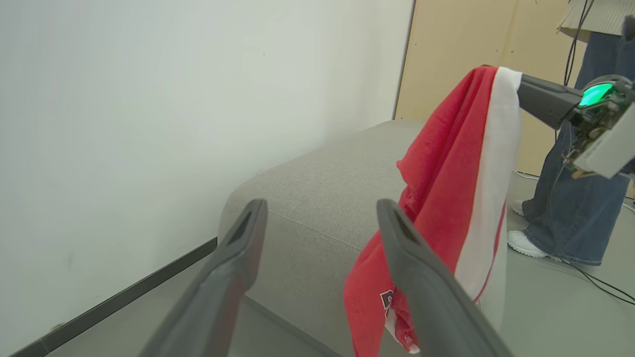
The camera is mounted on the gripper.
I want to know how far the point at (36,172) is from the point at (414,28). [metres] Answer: 1.753 m
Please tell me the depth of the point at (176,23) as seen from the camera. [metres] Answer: 0.596 m
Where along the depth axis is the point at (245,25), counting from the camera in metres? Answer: 0.734 m
